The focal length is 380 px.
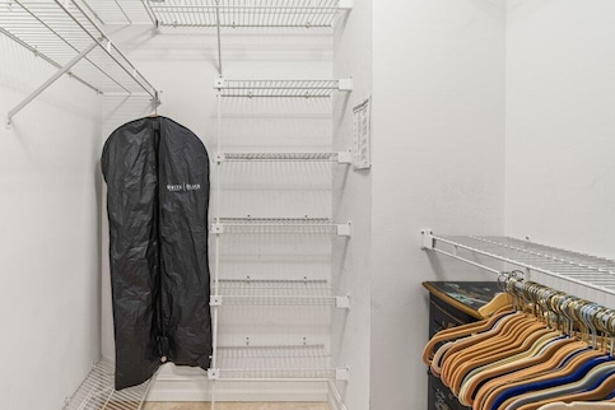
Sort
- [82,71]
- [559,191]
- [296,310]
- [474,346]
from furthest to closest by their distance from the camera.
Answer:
[296,310], [82,71], [559,191], [474,346]

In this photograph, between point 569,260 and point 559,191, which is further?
point 559,191

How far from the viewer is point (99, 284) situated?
222 cm

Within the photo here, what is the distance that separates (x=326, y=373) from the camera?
90.6 inches

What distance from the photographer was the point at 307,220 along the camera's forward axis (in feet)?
7.77

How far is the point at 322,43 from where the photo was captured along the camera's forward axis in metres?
2.33

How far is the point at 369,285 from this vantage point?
67.3 inches

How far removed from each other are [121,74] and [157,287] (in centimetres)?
123

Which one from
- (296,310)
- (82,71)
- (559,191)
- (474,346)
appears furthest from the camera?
(296,310)

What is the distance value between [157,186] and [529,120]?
6.01 ft

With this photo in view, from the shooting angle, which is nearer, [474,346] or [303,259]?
[474,346]

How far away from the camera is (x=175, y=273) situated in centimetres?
212

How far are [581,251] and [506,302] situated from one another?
316 millimetres

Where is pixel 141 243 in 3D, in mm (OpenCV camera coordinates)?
(-923, 214, 2050)

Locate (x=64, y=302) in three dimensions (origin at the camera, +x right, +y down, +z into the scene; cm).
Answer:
(-116, 46, 174)

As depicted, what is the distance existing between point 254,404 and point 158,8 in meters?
2.43

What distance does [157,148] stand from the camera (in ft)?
6.91

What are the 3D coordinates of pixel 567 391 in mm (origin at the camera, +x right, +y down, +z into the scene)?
(543, 391, 888)

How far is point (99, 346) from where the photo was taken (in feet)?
7.36

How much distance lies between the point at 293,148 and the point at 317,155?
30 cm

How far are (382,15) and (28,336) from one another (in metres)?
1.94

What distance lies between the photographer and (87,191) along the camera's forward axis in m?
1.98

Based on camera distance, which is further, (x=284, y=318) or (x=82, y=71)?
(x=284, y=318)
